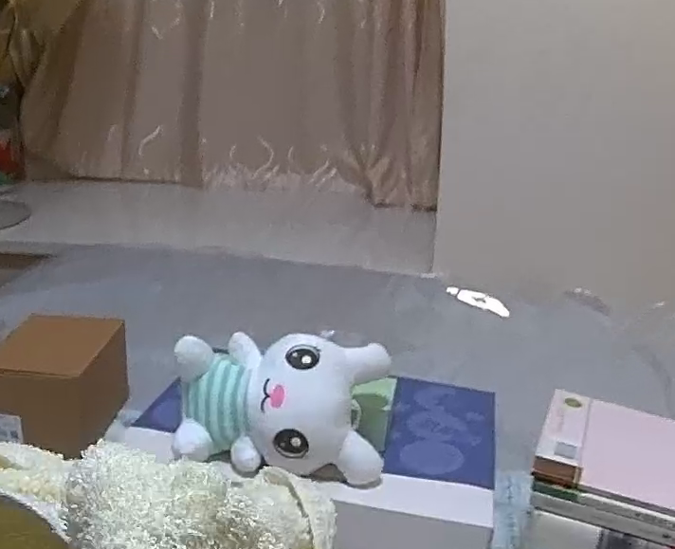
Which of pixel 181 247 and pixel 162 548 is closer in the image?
pixel 162 548

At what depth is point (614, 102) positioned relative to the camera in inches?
51.51

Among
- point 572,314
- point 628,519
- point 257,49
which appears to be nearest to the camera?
point 628,519

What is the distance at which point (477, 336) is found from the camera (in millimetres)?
1113

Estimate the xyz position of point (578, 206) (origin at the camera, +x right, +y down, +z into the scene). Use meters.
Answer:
(0.488, -0.152, 1.373)

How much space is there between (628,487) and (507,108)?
0.946 meters

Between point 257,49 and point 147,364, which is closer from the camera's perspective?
point 147,364

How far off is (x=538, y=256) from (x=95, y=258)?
0.897m

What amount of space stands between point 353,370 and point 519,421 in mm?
331

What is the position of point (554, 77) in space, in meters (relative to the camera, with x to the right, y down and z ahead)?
(0.435, -0.395, 1.318)

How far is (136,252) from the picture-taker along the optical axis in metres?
1.435

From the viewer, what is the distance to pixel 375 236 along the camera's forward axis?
1.777m

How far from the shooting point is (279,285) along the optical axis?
50.17 inches

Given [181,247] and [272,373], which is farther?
[181,247]

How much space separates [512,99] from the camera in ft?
4.411

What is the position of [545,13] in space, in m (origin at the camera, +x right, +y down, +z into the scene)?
(0.423, -0.517, 1.288)

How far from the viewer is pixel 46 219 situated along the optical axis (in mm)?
1809

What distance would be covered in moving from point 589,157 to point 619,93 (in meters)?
0.148

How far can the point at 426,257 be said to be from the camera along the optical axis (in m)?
1.607

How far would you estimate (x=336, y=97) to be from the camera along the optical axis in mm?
2153

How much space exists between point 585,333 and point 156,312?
0.728 m

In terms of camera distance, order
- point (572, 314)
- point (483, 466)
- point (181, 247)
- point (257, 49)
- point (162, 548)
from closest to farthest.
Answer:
point (162, 548)
point (483, 466)
point (572, 314)
point (181, 247)
point (257, 49)

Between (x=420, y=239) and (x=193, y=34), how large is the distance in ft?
3.268
